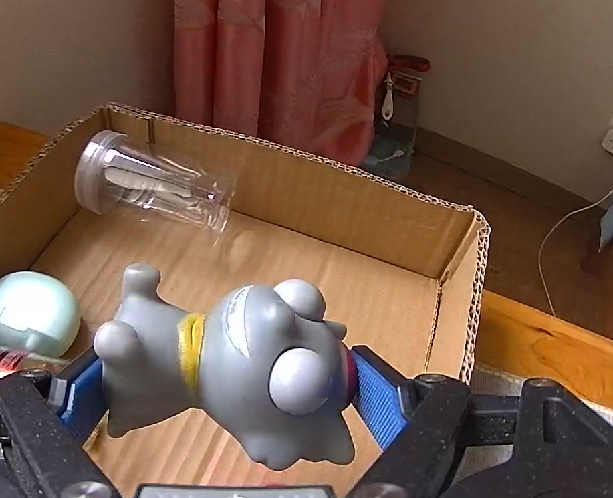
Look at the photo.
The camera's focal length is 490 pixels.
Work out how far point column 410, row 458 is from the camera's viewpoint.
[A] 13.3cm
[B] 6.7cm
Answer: B
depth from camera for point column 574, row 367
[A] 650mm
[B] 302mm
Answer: B
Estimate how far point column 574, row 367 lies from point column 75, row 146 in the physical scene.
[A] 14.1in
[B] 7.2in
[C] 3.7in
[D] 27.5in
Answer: A
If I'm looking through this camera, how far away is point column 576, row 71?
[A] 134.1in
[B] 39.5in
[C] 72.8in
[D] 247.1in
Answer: B
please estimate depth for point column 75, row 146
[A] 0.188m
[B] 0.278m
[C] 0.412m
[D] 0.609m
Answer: B
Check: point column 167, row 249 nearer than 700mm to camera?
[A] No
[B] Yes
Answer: B
